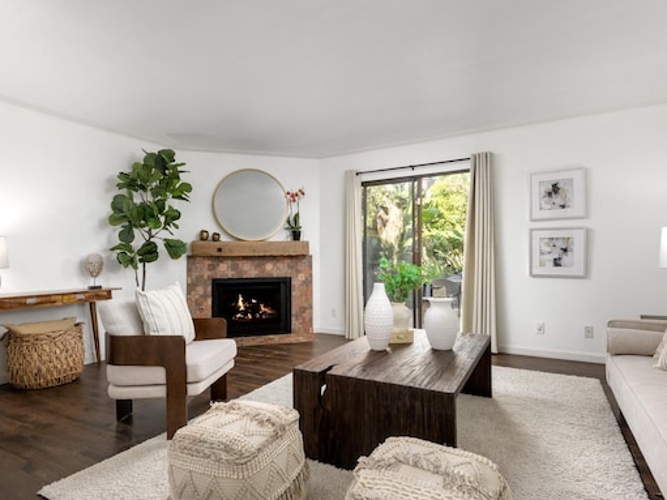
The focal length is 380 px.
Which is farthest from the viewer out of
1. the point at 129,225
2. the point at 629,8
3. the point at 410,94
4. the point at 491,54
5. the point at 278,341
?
the point at 278,341

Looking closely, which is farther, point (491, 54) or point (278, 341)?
point (278, 341)

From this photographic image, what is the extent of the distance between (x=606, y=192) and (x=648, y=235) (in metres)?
0.53

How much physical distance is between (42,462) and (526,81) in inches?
160

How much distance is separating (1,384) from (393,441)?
12.0ft

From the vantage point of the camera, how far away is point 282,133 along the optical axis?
433 cm

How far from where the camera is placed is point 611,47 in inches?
102

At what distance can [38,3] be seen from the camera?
2.06 meters

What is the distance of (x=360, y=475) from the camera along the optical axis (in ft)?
3.82

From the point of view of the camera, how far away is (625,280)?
11.9 ft

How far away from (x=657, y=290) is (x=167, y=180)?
194 inches

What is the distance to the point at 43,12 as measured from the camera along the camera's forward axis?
214 cm

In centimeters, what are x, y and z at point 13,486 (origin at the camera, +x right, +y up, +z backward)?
(-146, -108, -170)

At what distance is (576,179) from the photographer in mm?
3798

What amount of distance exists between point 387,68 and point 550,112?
1.92m

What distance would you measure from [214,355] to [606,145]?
3.98 metres

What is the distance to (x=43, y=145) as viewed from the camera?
3.61 m

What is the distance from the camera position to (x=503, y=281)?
13.6ft

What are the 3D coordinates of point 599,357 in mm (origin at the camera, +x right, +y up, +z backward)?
(2568, -1037, -3687)

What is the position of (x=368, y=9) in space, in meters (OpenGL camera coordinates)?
(0.20, 1.34, -2.17)

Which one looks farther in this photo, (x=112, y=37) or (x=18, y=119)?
(x=18, y=119)

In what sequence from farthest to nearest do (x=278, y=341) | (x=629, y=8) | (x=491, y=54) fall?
1. (x=278, y=341)
2. (x=491, y=54)
3. (x=629, y=8)

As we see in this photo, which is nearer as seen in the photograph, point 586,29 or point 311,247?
point 586,29
